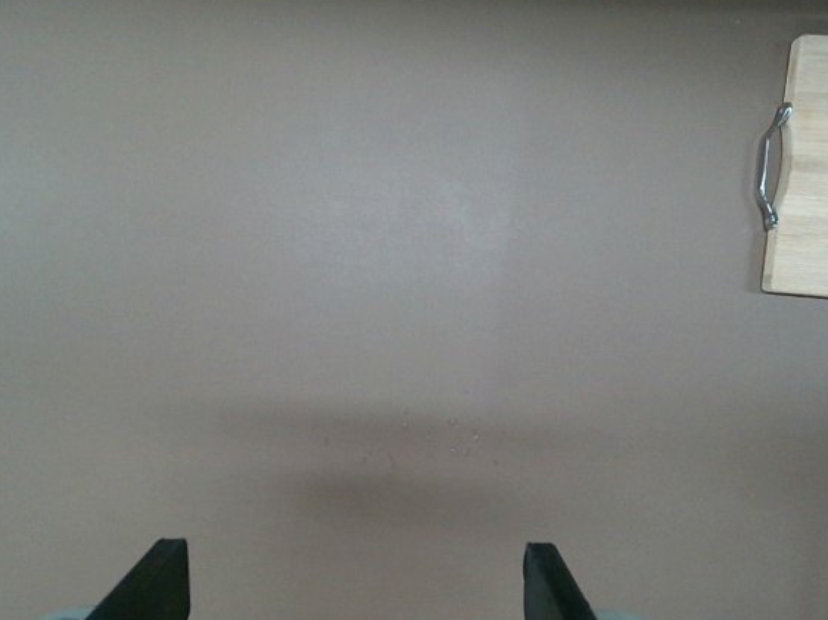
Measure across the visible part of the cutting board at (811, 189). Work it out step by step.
True size ≈ 24.1 cm
Endpoints: (811, 36), (811, 295)
Apparent size = 295 - 36 = 259 px
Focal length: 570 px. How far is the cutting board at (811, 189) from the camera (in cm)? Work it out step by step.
Distance from the camera = focal length * true size / apparent size = 570 * 24.1 / 259 = 53.0 cm
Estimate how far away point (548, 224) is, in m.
0.554
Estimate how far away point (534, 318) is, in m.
0.562
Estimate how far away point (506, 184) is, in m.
0.552
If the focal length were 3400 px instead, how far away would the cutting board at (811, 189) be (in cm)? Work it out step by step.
Distance from the camera = focal length * true size / apparent size = 3400 * 24.1 / 259 = 316.4 cm
